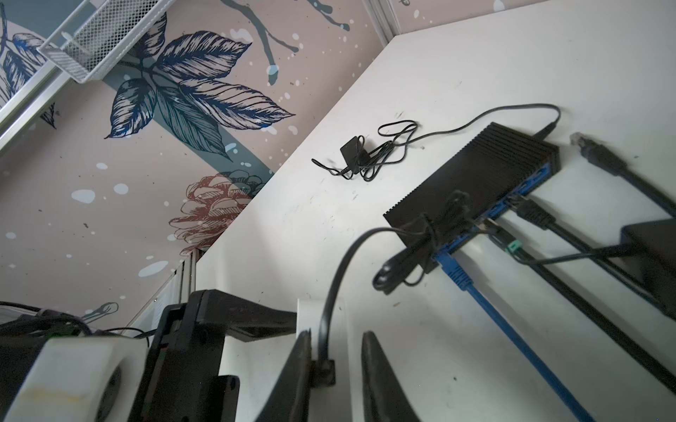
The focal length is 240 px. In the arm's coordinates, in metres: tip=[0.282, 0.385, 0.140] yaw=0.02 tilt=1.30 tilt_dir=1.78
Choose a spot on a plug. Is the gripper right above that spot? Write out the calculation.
Plug: pixel (324, 371)
Spot straight below the gripper: (343, 347)
Error right in the picture ≈ -0.004 m
Error up in the picture ≈ -0.008 m
Picture right, in the arm's axes = (cos(yaw), sin(yaw)) = (cos(0.02), sin(0.02)) = (1.000, 0.020)
Picture up, in the arm's axes = (-sin(yaw), cos(yaw)) = (-0.020, 1.000)
Move = error right × picture right + error up × picture up = -0.004 × (1.000, 0.020) + (-0.008) × (-0.020, 1.000) = (-0.004, -0.008) m
Target = tip + move = (0.282, 0.385) + (-0.004, -0.008) = (0.278, 0.377) m
Length of the move = √((-0.004)² + (-0.008)²) = 0.009 m
Lined up (within 0.02 m)? 0.009 < 0.02, so yes
